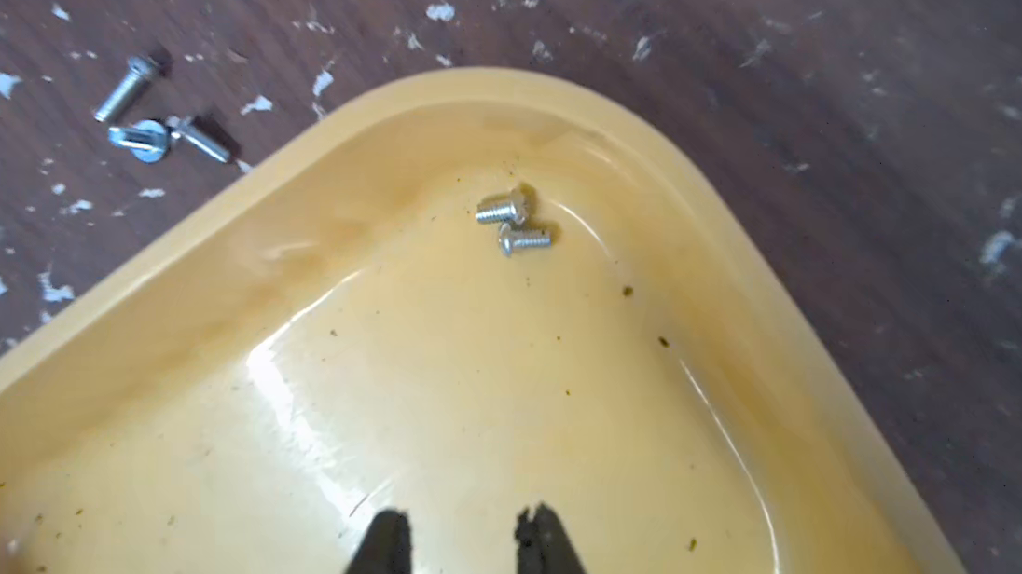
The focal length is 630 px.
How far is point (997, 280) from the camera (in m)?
0.152
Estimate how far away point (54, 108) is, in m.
0.196
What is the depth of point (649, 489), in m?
0.161
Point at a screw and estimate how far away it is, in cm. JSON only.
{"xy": [140, 67], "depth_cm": 18.4}
